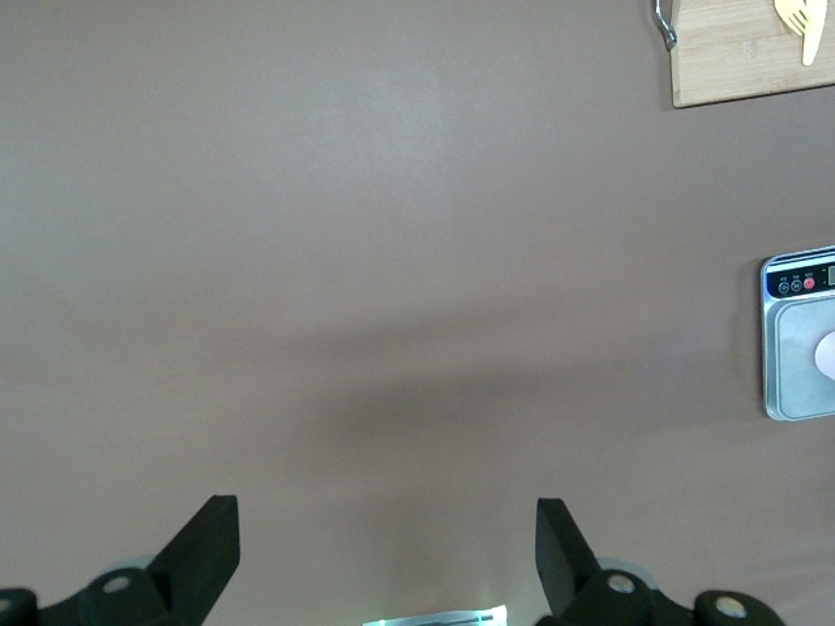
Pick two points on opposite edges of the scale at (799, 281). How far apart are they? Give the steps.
Physical size ≈ 19.6 cm
Edge pixels: (798, 252), (798, 419)
Size in pixels = 419 - 252 = 167 px
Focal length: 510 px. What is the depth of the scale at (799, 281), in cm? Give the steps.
Depth = focal length * physical size / size in pixels = 510 * 19.6 / 167 = 59.9 cm
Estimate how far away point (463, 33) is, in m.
0.524
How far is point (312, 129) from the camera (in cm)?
53.9
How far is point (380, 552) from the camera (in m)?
0.646
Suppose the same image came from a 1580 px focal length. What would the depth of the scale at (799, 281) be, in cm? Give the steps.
Depth = focal length * physical size / size in pixels = 1580 * 19.6 / 167 = 185.4 cm
